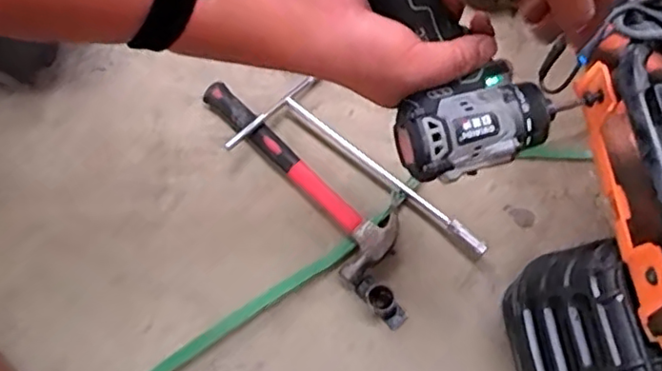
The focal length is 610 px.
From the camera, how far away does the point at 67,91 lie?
2.576 ft

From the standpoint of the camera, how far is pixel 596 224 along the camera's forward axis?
678mm

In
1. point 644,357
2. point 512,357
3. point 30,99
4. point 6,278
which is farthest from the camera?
point 30,99

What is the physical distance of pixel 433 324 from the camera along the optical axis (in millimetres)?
636

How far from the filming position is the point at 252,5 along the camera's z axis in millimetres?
369

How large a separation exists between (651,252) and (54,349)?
558mm

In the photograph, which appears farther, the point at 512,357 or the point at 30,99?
the point at 30,99

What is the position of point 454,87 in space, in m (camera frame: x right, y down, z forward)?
(0.087, -0.068, 0.419)

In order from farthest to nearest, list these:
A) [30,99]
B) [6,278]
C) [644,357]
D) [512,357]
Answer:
[30,99], [6,278], [512,357], [644,357]

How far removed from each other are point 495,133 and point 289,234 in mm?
334

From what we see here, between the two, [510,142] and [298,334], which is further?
[298,334]

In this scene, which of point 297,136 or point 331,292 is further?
point 297,136

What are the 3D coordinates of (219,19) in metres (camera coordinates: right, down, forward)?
(-0.064, -0.096, 0.366)

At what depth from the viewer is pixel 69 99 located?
0.778 meters

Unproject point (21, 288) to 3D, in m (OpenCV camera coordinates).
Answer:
(-0.325, 0.110, 0.669)

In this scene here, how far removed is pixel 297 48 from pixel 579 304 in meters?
0.292

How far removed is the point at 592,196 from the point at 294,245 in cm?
35.2

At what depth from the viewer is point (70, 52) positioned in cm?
80.6

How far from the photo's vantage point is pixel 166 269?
692 mm

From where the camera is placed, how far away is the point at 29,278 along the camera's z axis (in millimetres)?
677

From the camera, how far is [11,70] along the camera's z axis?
686 millimetres

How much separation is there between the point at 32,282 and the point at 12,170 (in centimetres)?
15.0

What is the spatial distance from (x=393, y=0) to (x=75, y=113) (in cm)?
50.3
